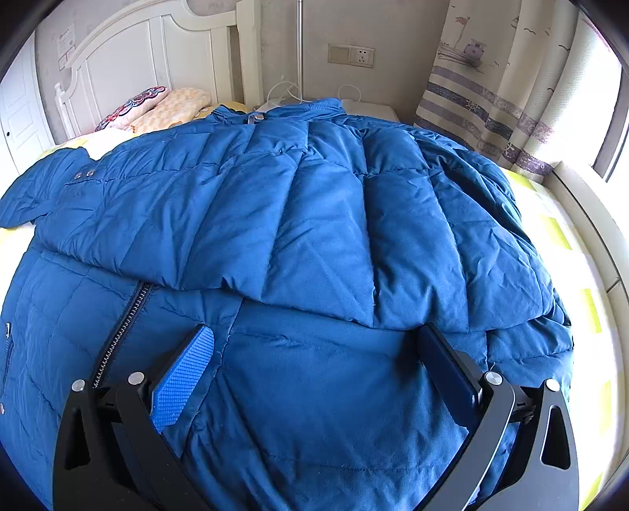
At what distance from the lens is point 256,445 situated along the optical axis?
0.073 metres

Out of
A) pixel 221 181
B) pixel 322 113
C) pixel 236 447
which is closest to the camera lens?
pixel 236 447

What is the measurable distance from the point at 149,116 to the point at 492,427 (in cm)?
99.7

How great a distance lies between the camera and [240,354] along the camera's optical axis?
3.87 inches

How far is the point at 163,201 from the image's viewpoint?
0.469ft

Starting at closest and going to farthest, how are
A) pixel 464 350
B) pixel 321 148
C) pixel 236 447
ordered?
1. pixel 236 447
2. pixel 464 350
3. pixel 321 148

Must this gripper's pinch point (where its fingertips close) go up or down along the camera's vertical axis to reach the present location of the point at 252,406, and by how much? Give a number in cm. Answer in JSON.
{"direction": "down", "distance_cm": 2.4}

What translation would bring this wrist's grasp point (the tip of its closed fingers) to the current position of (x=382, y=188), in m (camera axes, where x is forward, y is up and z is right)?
(0.020, 0.083, 0.042)

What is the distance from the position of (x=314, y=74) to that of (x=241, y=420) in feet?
3.310

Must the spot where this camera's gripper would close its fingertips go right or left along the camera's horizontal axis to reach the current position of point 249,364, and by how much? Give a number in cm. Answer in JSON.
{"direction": "left", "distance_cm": 3.0}

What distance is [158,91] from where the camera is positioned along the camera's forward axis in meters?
0.619

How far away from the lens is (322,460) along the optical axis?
69 mm

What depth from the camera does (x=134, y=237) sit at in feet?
0.423

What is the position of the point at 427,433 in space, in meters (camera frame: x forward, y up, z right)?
(0.074, -0.072, 0.047)

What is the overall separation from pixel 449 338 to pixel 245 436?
0.102 metres

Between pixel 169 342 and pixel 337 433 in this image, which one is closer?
pixel 337 433

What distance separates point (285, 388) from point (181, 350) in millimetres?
45

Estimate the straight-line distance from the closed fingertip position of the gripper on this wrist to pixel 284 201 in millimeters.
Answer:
72

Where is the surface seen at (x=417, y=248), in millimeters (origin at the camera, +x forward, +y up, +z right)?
(117, 6, 52)

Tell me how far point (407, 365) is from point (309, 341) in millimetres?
45

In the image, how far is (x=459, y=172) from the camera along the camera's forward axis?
0.151 meters

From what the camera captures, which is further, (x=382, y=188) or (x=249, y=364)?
(x=382, y=188)

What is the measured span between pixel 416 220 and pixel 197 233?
0.407 feet

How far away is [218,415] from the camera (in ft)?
0.266

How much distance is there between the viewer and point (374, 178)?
6.19 inches

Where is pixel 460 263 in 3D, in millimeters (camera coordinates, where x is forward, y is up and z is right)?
(112, -2, 77)

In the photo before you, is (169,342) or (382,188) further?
(382,188)
